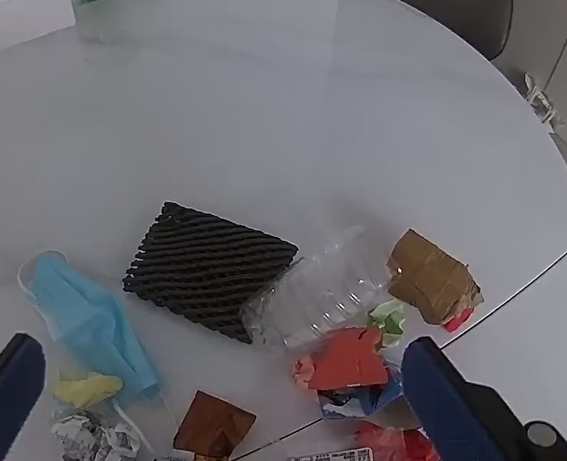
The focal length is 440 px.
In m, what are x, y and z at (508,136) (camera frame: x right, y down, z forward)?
(0.319, -0.128, 0.549)

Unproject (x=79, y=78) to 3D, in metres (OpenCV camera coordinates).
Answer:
(-0.283, -0.216, 0.545)

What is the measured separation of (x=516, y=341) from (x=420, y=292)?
0.132m

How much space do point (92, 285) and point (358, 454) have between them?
250mm

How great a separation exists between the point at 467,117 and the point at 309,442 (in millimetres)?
465

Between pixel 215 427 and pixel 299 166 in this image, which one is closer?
pixel 215 427

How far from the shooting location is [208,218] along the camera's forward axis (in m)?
0.398

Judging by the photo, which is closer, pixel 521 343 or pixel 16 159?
pixel 521 343

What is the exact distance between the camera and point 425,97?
1.885ft

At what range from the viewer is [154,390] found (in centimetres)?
32.3

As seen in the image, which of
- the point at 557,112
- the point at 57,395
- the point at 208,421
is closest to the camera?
the point at 57,395

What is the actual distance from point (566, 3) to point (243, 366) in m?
1.944

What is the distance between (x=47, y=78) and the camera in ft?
1.785

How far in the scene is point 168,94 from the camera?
0.532 m

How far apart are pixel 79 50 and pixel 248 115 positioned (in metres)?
0.316

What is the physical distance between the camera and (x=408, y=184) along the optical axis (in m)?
0.476

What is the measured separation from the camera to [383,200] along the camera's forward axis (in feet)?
1.501

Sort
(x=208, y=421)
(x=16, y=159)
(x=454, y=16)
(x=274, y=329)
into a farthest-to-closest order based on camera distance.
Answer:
(x=454, y=16), (x=16, y=159), (x=274, y=329), (x=208, y=421)

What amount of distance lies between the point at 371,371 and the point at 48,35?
704 millimetres

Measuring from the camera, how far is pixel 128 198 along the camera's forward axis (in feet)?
1.414

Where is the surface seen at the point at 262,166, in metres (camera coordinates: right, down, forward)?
(-0.022, -0.069, 0.471)

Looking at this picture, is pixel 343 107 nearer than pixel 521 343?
No

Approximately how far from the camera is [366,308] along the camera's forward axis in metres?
0.378
